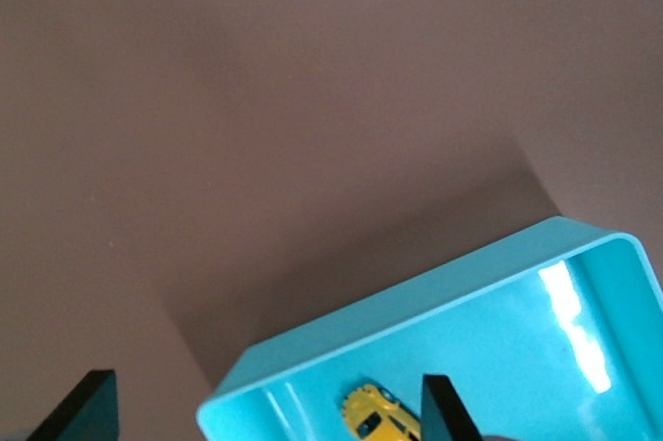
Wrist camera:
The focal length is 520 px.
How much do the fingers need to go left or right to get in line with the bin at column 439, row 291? Right by 105 millimeters
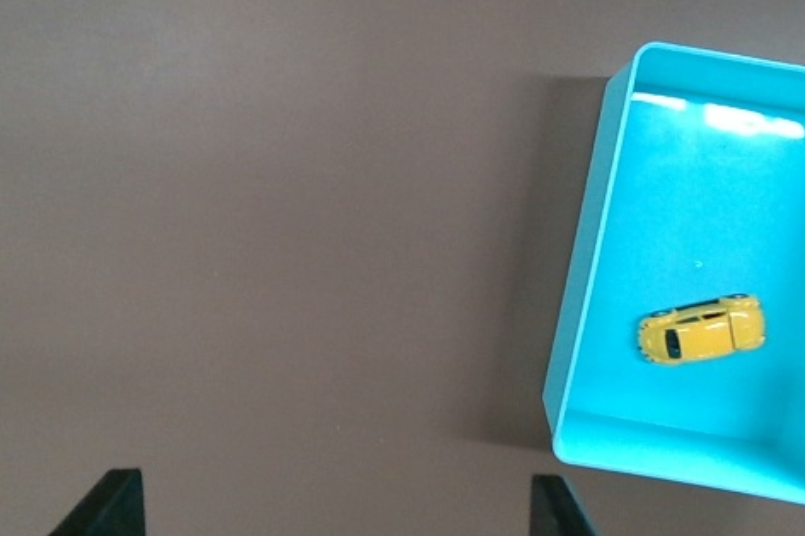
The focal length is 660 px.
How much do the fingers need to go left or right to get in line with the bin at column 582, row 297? Right by 162 millimeters
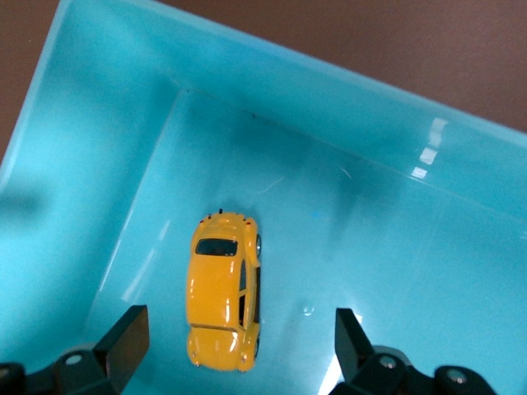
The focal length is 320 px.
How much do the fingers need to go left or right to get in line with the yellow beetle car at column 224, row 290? Left by 14 millimeters
